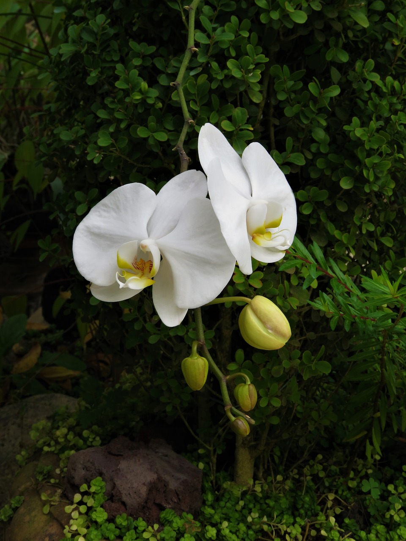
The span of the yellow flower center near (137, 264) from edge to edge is 0.9 inches.
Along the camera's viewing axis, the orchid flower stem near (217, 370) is 17.0 inches out.
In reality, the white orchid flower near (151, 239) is 3.5 inches wide.
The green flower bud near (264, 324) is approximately 1.1 inches in width.
